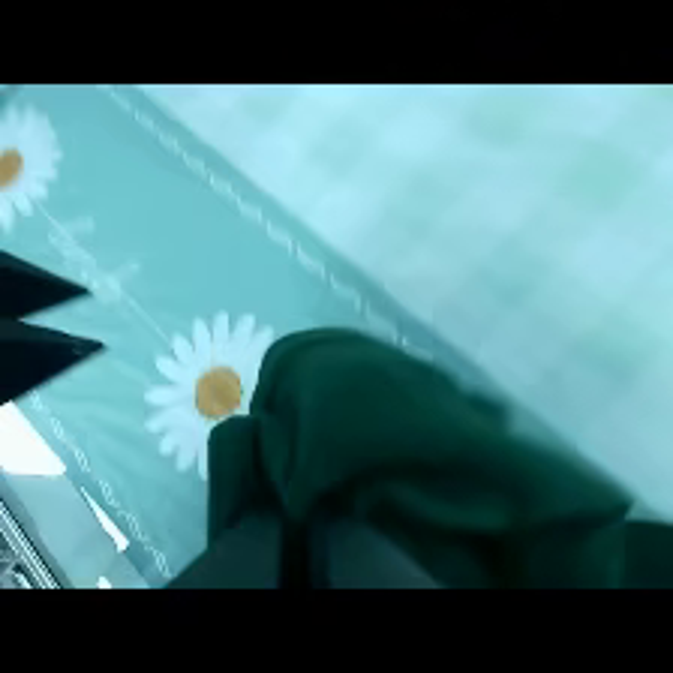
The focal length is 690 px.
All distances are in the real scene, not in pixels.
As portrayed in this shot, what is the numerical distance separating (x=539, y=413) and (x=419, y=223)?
0.511 ft

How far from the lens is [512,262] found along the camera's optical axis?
1.463ft

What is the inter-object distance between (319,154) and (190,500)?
279 millimetres

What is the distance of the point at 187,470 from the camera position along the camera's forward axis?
514 mm

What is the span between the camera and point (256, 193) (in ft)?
1.78

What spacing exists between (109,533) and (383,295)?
276mm

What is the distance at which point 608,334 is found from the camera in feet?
1.34

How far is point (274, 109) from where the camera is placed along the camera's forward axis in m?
0.55

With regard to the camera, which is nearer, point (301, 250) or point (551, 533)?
point (551, 533)

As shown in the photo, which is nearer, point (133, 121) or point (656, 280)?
point (656, 280)

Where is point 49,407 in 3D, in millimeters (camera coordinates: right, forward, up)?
(-204, 581, -28)

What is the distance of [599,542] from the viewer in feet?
1.21

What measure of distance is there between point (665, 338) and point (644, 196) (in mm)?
89

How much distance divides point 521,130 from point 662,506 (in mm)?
254

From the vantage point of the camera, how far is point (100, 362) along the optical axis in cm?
57.0

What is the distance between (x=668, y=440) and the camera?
381mm

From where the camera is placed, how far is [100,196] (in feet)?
2.01

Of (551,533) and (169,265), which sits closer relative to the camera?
(551,533)

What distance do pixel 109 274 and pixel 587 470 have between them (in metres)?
0.40

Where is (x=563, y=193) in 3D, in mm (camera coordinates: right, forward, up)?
(173, 441, 115)

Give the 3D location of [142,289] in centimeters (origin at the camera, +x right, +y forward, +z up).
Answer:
(-12.3, 56.8, 6.9)
